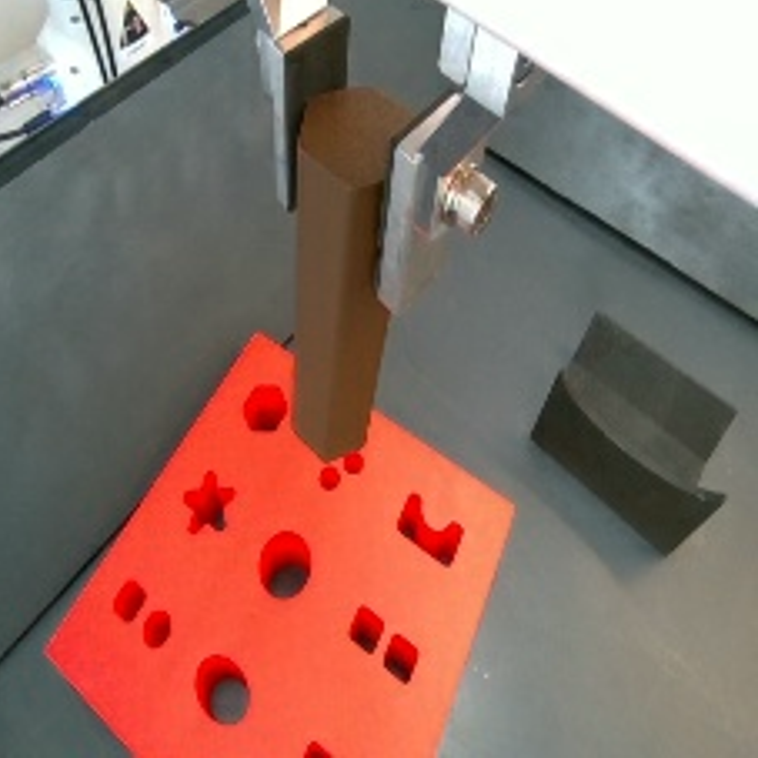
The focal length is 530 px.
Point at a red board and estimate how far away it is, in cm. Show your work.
Position in the image: (202, 602)
Opposite edges: (140, 506), (446, 709)
Apparent size = √((446 - 140)² + (709 - 506)²) = 367 px
True size ≈ 22.8 cm
Depth = focal length · true size / apparent size = 530 · 22.8 / 367 = 32.9 cm
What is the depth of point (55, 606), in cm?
39.3
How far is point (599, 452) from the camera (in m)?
0.399
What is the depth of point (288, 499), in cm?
37.6
